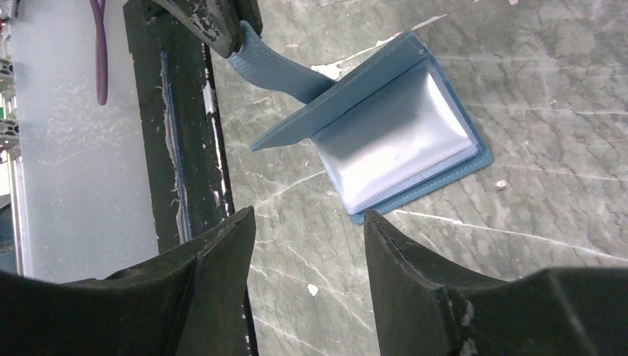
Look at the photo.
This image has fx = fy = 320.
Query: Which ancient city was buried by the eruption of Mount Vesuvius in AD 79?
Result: The Roman city of Pompeii was buried by that eruption.
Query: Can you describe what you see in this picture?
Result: Two dark gripper fingers are pointed toward a blue and white dustpan-like object on a grey, marble-patterned surface, with another dark gripper-like device at the top and a translucent whitish panel on the left.
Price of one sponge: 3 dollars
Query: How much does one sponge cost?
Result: 3 dollars
Query: please estimate depth for the surface at [463, 24]
Use inches.
Result: 8.1 inches
Query: quick check: the surface at [92, 274] or the spot at [392, 144] closer to cam?
Result: the spot at [392, 144]
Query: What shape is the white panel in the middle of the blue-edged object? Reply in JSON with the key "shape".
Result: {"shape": "rectangular"}
Query: Depth reading at the surface at [355, 211], in inches?
Result: 9.1 inches
